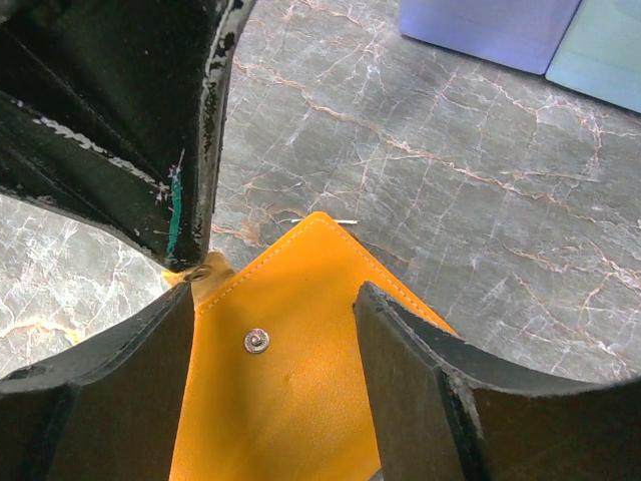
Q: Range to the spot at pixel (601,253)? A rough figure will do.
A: Somewhere near 7 inches.
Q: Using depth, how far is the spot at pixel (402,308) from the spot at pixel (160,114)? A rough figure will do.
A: Looks like 3 inches.
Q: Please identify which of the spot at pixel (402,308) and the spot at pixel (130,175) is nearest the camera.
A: Pretty sure it's the spot at pixel (130,175).
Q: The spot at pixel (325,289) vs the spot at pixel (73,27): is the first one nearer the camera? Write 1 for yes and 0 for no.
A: 0
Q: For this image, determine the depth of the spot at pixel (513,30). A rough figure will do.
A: Estimated at 7 inches.
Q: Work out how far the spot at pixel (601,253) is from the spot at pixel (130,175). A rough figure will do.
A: Roughly 7 inches in a straight line.
